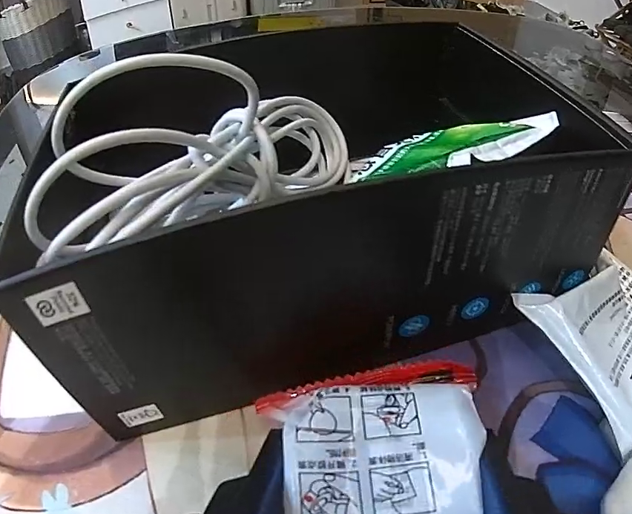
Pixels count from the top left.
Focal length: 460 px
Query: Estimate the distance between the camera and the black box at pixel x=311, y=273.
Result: 10.5 centimetres
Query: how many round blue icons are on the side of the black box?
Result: There are four round blue icons.
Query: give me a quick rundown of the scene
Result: An open black box sits on a table with a colorful patterned surface, holding a coiled white cable and a green and white packet. In front of it is a white packet with a red edge and printed instruction pictures, and another white packet lies at the right. White drawers and some clutter are visible in the background.
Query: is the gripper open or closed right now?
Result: It looks open, with its dark fingers apart on either side of a packet.
